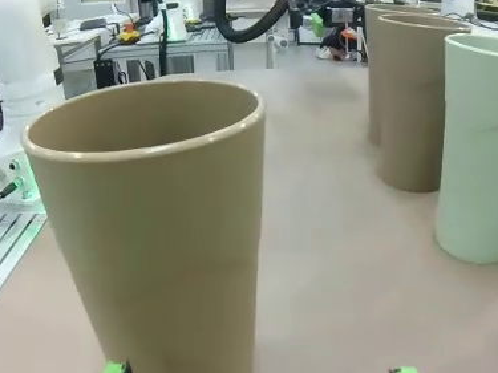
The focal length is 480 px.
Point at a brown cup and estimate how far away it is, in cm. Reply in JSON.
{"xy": [150, 167], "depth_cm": 13.3}
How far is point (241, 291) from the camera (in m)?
0.179
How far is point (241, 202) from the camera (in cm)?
15.6
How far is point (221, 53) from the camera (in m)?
2.268
